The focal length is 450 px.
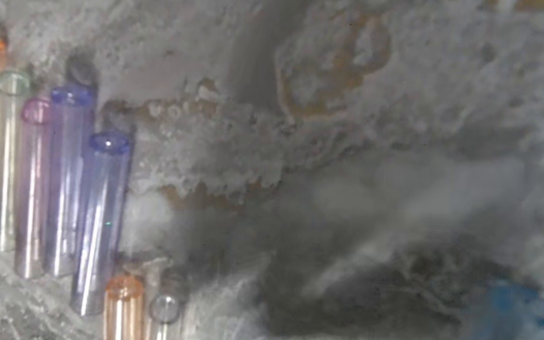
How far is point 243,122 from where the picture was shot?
9.3 centimetres

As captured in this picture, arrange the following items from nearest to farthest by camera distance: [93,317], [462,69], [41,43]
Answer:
[462,69]
[41,43]
[93,317]

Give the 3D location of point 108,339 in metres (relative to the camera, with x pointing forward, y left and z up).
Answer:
(0.120, 0.048, -0.046)

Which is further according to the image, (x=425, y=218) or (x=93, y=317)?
(x=93, y=317)

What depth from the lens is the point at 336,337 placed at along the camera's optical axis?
0.101m

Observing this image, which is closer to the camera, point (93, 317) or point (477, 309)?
point (477, 309)

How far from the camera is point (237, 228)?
10.0cm

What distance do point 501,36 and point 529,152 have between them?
18 millimetres

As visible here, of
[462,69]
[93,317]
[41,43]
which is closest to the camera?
[462,69]

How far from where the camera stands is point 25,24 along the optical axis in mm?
101

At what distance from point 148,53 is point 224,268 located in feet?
0.160

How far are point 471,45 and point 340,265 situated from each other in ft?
0.143

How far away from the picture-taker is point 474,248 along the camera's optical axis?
89mm

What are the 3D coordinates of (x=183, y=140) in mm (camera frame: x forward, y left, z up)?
(98, 20, 6)

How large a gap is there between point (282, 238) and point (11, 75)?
0.076 m

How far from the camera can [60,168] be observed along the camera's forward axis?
100 millimetres

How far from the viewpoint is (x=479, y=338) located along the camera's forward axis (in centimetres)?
8.9

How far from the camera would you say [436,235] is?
0.294 feet

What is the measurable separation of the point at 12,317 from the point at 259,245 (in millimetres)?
96

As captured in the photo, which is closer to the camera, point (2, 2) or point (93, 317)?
point (2, 2)

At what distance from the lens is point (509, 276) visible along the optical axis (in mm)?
88

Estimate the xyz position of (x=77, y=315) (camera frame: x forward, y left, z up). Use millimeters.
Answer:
(124, 59, -41)

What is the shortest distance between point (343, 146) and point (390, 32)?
0.020 metres
